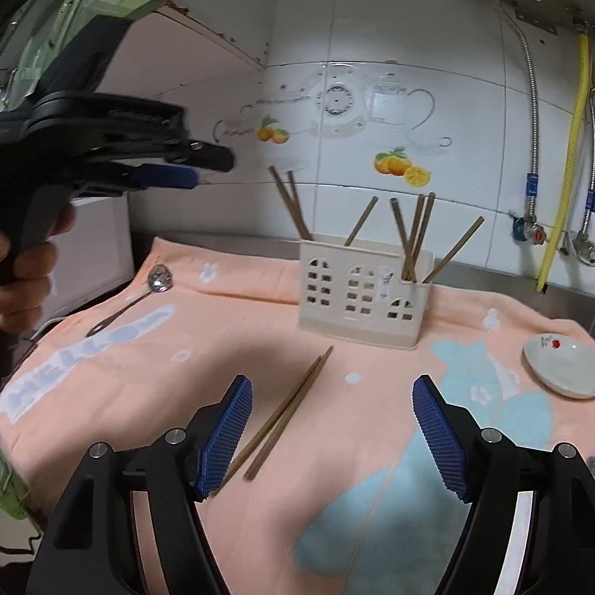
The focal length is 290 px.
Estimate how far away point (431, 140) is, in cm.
41.1
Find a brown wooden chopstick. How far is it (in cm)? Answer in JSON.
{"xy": [298, 398], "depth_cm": 31.2}
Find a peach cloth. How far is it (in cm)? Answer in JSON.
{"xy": [231, 320], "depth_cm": 46.3}
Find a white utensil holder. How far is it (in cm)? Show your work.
Position in the image: (355, 295)
Opposite edges: (300, 281), (427, 301)
Apparent size = √((427 - 300)² + (301 - 281)²) = 129 px
True size ≈ 19.0 cm
Depth = focal length · true size / apparent size = 290 · 19.0 / 129 = 42.7 cm
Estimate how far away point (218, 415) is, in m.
0.08
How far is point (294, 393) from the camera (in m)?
0.32
